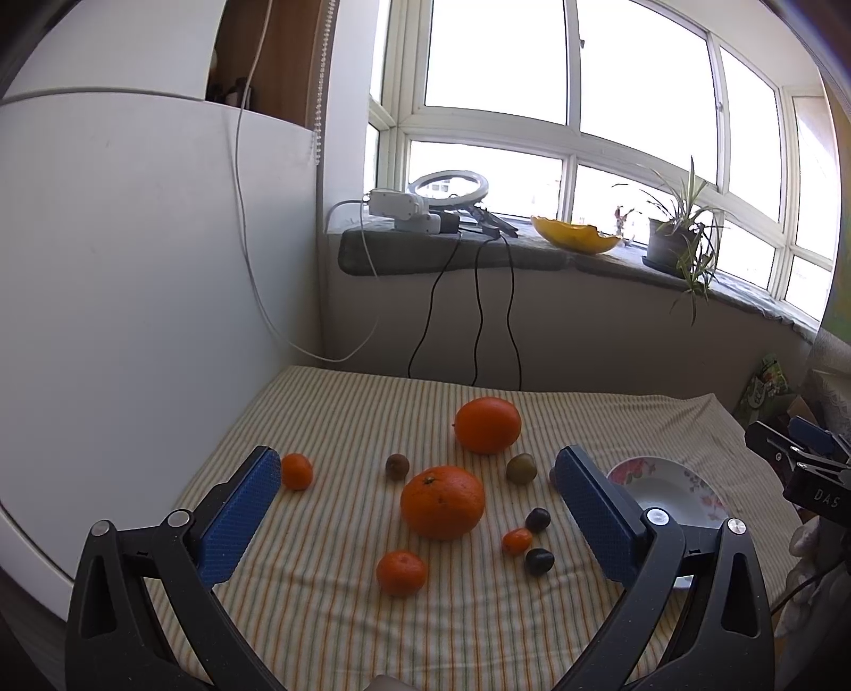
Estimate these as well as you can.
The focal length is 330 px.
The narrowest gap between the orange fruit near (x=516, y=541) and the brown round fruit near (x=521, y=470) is 2.8 inches.
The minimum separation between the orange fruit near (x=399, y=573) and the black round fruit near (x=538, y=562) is 3.3 inches.
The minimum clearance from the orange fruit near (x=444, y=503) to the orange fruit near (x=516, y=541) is 1.1 inches.
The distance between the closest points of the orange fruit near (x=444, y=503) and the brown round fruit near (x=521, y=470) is 2.7 inches.
